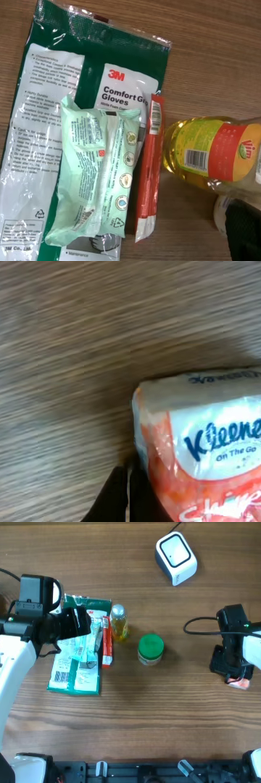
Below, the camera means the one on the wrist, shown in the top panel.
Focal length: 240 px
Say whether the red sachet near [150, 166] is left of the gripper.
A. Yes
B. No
B
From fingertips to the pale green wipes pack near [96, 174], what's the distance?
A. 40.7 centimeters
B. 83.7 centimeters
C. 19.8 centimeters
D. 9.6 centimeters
D
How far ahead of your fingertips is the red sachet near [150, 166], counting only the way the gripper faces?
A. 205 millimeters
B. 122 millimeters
B
